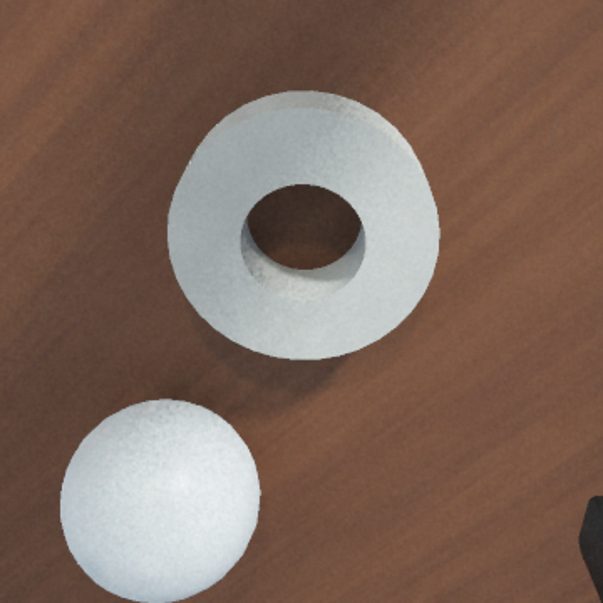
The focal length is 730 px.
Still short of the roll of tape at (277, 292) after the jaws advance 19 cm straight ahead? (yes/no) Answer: No
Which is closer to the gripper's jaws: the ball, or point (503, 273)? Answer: ball
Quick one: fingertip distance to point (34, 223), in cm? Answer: 12.8
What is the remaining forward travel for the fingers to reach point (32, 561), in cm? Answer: 10.9
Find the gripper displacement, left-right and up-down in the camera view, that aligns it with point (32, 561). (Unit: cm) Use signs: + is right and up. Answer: [-9.3, -12.2]
